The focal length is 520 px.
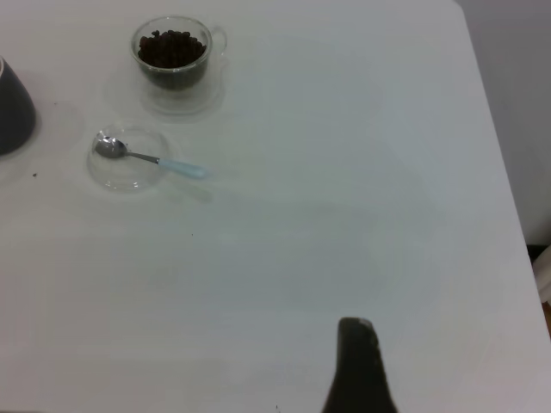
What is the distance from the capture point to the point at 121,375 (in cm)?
44.9

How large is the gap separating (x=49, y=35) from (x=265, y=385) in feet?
1.673

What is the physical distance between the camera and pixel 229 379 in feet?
1.477

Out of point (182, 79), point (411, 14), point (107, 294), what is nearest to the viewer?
point (107, 294)

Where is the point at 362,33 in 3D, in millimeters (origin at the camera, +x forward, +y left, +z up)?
(690, -121, 234)

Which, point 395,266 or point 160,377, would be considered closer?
point 160,377

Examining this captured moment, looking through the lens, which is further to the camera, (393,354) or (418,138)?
(418,138)

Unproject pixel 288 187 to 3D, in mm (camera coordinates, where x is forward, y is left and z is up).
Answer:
(558, -19, 26)

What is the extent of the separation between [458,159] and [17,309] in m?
0.472

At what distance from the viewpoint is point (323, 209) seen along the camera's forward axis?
1.786 ft

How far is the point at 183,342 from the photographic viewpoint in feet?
1.526

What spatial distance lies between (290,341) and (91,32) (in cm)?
46.9

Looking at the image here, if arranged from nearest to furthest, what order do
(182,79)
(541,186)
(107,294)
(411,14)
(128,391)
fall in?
(128,391), (107,294), (182,79), (411,14), (541,186)

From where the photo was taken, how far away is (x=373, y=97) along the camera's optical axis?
63.0 centimetres

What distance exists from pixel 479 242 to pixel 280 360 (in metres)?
0.235

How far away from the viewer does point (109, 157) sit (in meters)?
0.568

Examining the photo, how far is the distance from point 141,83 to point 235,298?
299 millimetres

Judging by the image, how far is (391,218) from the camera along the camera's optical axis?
1.777 ft

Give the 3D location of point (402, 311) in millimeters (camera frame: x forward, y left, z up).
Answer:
(489, -122, -93)

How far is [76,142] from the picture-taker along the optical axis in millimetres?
578

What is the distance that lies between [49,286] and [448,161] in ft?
1.416

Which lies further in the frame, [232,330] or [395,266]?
[395,266]

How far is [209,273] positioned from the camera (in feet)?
1.647
